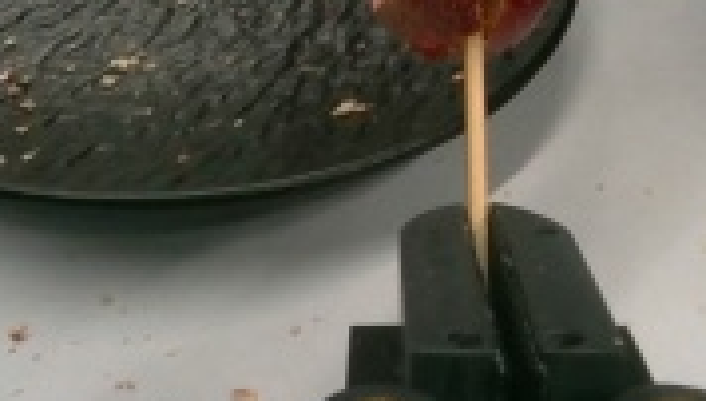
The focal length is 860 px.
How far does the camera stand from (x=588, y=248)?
18.8 cm

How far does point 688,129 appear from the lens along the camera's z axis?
0.705 feet

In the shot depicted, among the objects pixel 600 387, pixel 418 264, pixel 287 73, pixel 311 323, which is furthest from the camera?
pixel 287 73

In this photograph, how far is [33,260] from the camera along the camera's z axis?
0.177 metres

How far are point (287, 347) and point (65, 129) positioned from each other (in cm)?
6.5

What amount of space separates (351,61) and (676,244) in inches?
3.38

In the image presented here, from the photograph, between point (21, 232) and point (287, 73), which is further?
point (287, 73)

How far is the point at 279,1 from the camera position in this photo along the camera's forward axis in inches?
8.82

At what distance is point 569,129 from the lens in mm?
213

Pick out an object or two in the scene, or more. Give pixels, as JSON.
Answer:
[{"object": "thin wooden skewer", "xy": [470, 129]}]

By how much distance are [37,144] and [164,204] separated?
0.107 feet

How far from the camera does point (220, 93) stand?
0.196 metres

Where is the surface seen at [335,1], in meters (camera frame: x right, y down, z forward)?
(-0.004, -0.051, 0.224)

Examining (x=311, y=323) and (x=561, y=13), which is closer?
(x=311, y=323)

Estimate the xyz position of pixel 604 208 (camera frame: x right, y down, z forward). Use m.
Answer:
(0.058, 0.002, 0.196)

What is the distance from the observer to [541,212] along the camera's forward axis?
19.4 centimetres

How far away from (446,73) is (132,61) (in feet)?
0.239

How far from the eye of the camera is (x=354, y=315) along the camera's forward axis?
0.173 m
